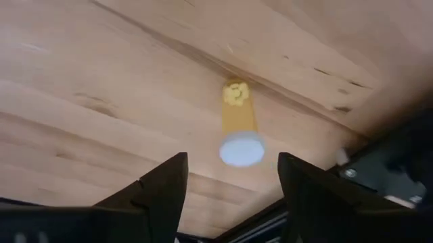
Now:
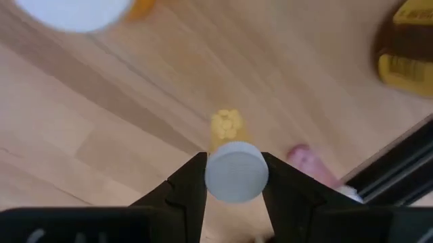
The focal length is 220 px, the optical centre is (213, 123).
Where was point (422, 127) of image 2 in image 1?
out of view
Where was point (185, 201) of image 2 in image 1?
on the gripper
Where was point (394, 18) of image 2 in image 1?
out of view
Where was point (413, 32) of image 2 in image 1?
out of view
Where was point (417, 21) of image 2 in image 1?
out of view
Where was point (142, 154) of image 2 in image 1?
out of view
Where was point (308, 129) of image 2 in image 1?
out of view
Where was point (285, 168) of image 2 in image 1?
on the gripper
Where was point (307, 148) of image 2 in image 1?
out of view
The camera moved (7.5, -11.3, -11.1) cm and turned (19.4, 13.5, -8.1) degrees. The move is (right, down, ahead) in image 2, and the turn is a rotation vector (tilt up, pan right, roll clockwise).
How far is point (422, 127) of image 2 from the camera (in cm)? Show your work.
In image 1: out of view, so can't triangulate
Depth ≈ 24.2 cm
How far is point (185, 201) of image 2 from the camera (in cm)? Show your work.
In image 1: it moves with the camera, so can't triangulate
Depth ≈ 6.1 cm
